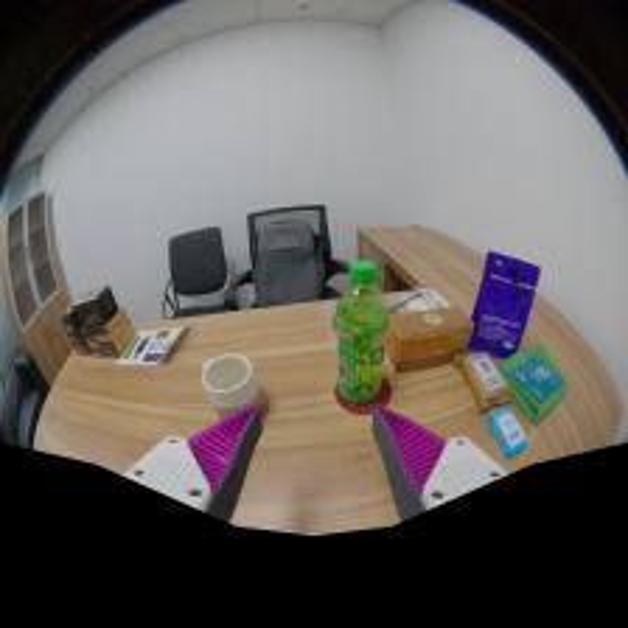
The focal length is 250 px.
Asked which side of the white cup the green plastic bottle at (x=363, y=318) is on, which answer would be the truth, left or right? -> right
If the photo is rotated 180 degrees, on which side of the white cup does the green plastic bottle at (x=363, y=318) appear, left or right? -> left
